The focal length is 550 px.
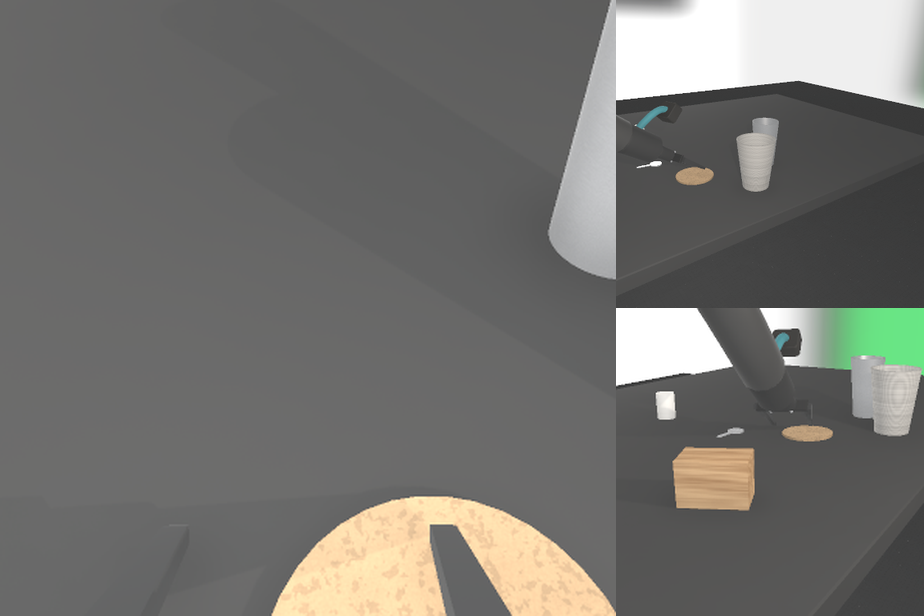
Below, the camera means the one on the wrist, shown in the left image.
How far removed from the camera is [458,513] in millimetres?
143

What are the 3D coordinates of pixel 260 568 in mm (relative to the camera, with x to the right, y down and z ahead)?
(-12, 66, 139)

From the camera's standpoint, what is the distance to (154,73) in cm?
33.8

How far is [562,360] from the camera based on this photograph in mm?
183

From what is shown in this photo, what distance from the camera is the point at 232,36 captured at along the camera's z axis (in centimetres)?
38.1

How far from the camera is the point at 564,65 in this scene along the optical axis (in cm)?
35.6

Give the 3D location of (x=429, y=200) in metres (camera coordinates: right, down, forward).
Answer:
(0.056, -0.049, 0.248)

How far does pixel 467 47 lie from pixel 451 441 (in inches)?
12.45

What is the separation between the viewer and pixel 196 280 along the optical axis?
8.35 inches

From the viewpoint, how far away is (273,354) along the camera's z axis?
0.187 m

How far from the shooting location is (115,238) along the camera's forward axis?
0.230m

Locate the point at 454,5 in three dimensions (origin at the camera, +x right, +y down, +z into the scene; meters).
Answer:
(0.119, -0.247, 0.435)

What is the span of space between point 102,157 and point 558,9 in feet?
1.269

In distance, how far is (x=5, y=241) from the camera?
0.749 ft
